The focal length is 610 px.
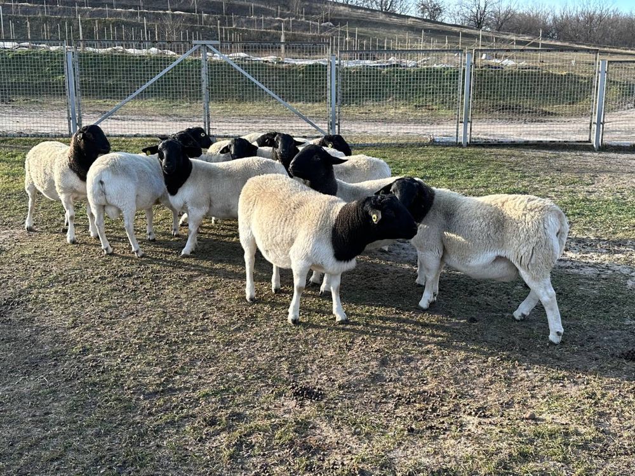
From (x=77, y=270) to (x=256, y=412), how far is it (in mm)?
3983

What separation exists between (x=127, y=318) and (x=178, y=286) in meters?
0.96

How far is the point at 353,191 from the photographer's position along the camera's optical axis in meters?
7.46

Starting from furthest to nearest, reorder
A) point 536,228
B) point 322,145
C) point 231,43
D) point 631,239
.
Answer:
point 231,43 > point 322,145 > point 631,239 > point 536,228

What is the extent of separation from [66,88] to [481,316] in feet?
46.6

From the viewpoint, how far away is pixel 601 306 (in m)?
6.43

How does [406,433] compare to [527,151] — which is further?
[527,151]

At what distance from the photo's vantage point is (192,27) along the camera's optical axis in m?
51.6

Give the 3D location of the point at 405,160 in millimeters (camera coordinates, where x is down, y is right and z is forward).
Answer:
(-1863, 2107, 14633)

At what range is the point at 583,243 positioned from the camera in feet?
27.9

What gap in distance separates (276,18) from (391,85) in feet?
134

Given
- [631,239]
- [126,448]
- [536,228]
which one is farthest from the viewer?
[631,239]

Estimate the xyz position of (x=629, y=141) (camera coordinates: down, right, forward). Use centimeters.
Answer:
(-284, 923, 1806)

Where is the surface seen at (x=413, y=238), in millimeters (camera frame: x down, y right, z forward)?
(10, 1012, 6426)

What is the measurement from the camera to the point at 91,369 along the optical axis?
5.12 meters

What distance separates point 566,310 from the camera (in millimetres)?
6332

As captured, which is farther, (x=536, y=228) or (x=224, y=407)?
(x=536, y=228)

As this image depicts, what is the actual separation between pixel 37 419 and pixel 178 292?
2603 mm

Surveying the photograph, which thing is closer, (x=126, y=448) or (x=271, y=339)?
(x=126, y=448)

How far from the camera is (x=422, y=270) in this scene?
7.13 m

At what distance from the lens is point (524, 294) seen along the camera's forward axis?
686 centimetres

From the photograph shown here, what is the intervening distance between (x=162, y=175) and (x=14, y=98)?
19.2 m

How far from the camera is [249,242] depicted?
6.61 m
